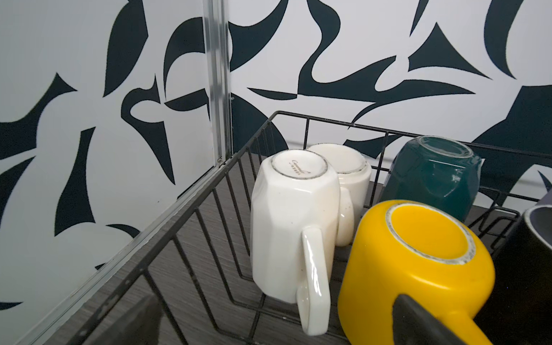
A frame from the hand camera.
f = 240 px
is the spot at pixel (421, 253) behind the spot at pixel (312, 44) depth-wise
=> no
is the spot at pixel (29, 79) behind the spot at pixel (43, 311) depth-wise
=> no
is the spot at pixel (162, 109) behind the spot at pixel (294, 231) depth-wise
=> yes
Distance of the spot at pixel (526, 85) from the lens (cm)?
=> 35.0cm
